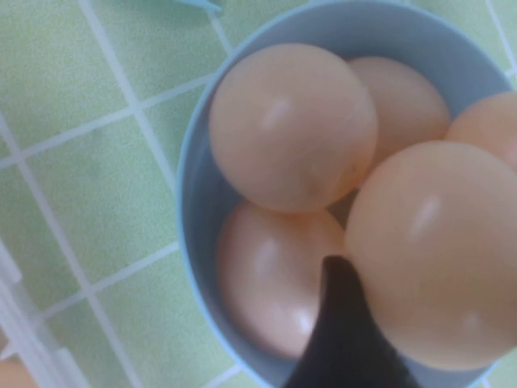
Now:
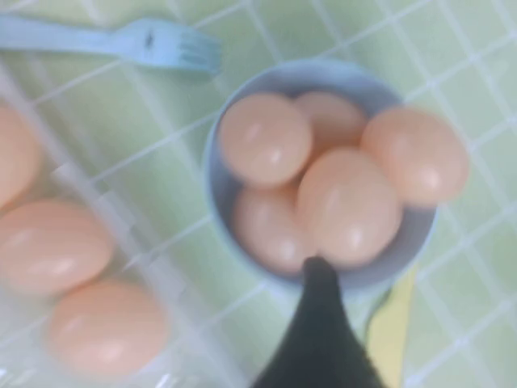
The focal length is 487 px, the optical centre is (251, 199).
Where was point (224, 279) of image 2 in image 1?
[192, 340]
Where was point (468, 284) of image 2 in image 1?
out of view
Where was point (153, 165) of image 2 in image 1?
[97, 152]
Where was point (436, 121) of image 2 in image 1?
out of view
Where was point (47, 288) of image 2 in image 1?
out of view
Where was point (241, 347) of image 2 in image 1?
out of view
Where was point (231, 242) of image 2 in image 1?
[211, 300]
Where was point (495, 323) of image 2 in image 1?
out of view
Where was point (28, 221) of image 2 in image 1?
out of view
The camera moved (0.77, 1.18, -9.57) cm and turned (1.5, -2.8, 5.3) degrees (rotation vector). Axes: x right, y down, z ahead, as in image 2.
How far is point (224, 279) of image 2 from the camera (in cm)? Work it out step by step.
Match in image 1: (192, 340)
Lens distortion: small
With the camera's turn undone = (192, 340) rotated by (-1.5, 2.8, -5.3) degrees = (230, 357)
Shift in y = 357 - 279 = 78 px
Pixels from centre = 357 - 199 = 158 px
Depth = (focal length * move down - pixels from centre * move ahead) / shift = (487 * 1.18 - 158 * (-9.57)) / 78 = (574.66 - (-1512.06)) / 78 = 2086.72 / 78 = 26.8 cm
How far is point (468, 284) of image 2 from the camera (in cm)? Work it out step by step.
Match in image 1: out of view, so can't triangulate
Estimated depth ≈ 30.1 cm
